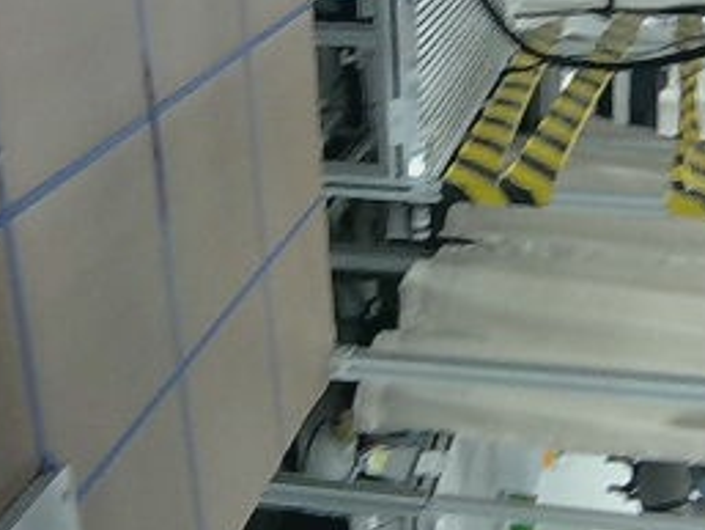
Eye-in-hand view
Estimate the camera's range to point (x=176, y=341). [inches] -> 39 in
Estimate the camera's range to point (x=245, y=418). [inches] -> 44 in
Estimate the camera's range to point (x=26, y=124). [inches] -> 30 in
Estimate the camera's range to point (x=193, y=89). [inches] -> 37 in
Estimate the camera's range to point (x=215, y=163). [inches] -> 39 in
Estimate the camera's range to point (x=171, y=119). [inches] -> 37 in
